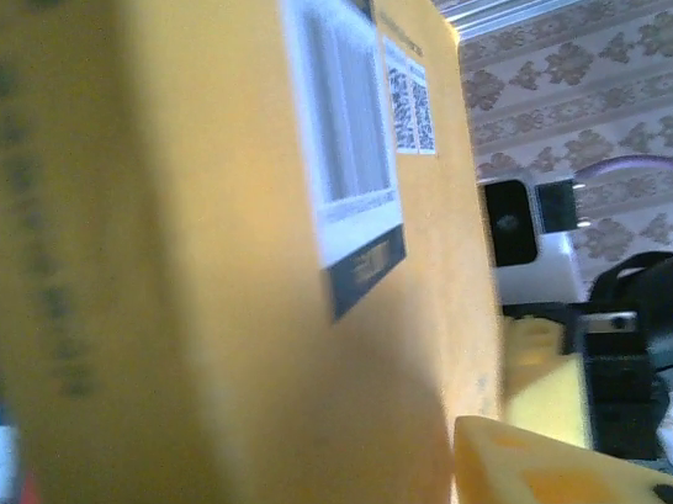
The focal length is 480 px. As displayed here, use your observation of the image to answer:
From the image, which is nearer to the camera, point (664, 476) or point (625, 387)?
point (664, 476)

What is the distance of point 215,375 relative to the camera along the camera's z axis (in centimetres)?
4.5

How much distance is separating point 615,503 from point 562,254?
17.2 centimetres

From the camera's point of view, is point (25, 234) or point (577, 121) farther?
point (577, 121)

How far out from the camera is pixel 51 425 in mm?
49

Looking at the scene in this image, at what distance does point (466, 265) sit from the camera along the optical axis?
13.7cm

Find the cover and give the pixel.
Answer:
(233,337)

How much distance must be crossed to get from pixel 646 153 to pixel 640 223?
0.347 ft

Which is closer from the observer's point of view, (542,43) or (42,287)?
(42,287)

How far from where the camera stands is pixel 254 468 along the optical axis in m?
0.05

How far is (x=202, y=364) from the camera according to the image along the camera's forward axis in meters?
0.04

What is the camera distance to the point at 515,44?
763mm

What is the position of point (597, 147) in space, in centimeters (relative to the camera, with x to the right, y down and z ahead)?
(40.2, -16.2, 72.0)

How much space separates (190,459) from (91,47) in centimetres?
3.8

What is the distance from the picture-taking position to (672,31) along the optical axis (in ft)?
2.25

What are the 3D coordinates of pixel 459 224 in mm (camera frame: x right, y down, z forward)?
(35, -8, 135)

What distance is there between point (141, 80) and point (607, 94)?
0.83 metres

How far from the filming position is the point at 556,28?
0.74m
